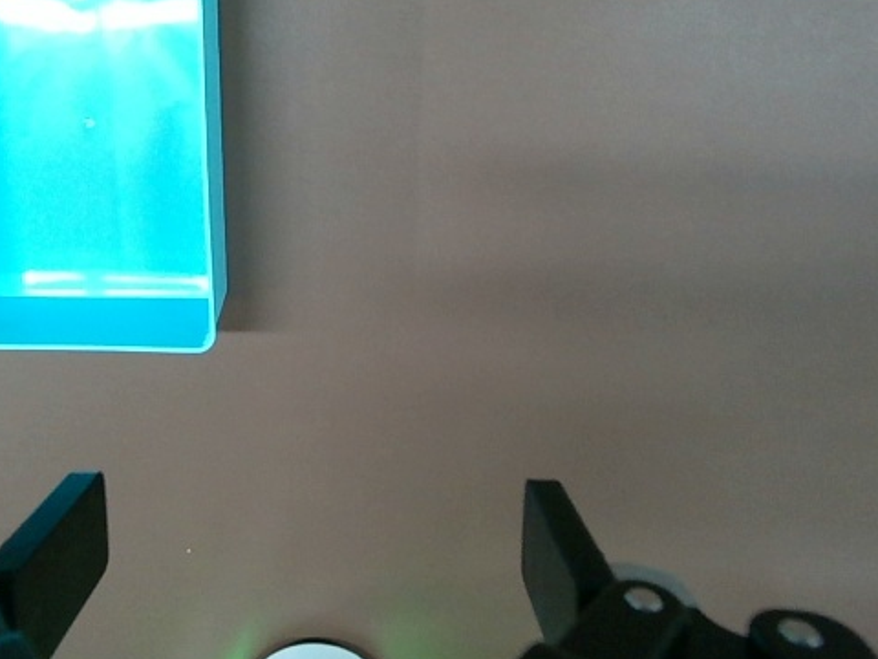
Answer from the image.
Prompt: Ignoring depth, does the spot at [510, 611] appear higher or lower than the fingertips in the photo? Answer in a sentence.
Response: The spot at [510, 611] is lower in the photo.

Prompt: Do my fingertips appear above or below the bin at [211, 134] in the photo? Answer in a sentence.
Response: The fingertips appear below the bin at [211, 134] in the photo.

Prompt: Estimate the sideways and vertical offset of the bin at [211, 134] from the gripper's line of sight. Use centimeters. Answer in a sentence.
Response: Move 10.1 cm to the left and 11.7 cm up to align with the bin at [211, 134].

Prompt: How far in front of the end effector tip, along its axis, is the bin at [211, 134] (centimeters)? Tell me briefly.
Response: About 37.4 cm.

